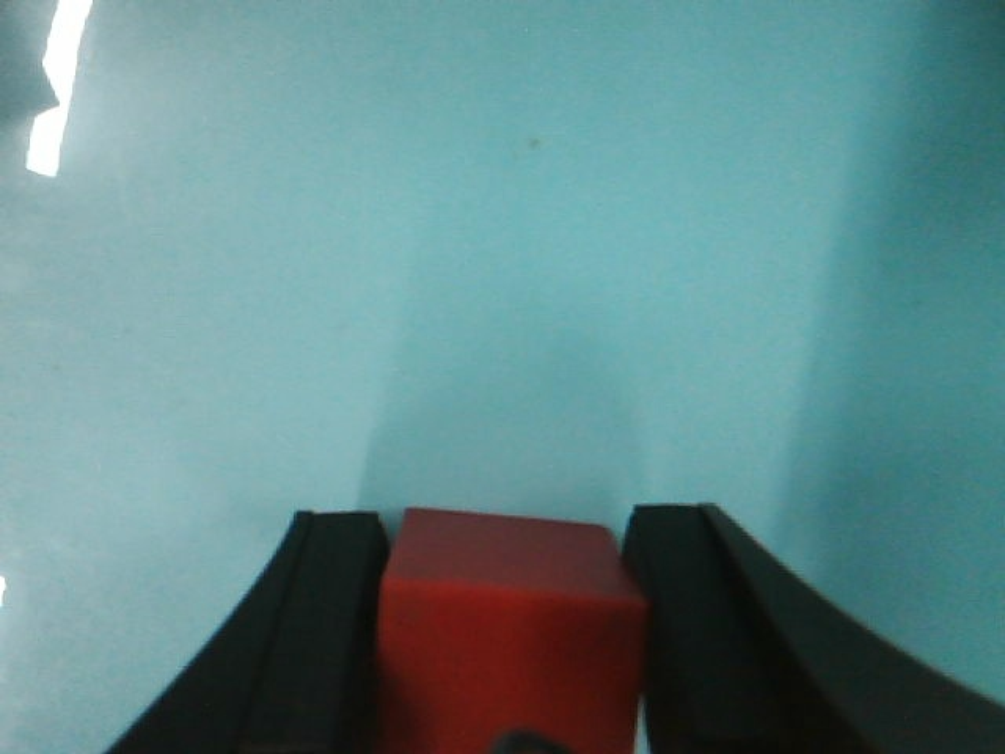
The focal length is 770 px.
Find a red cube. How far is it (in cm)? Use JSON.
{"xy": [511, 619], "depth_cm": 9.9}
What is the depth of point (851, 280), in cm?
14.1
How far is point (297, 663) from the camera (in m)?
0.085
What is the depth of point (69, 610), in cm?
13.9
